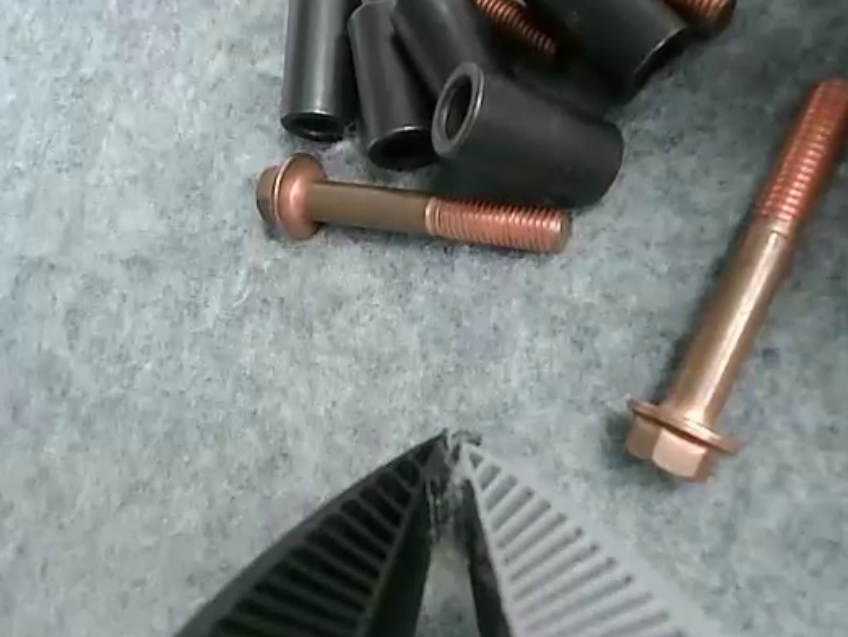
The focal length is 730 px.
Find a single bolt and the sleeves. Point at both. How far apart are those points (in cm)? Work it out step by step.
Single bolt: pixel (746, 285), depth ≈ 12.7 cm
Sleeves: pixel (527, 130), depth ≈ 13.5 cm
Offset across the image ≈ 4.7 cm
Depth offset = 13.5 - 12.7 = 0.8 cm
Total distance = √(offset across the image² + depth offset²) = √(4.7² + 0.8²) = 4.8 cm
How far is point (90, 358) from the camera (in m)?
0.209
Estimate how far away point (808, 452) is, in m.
0.126
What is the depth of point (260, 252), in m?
0.187
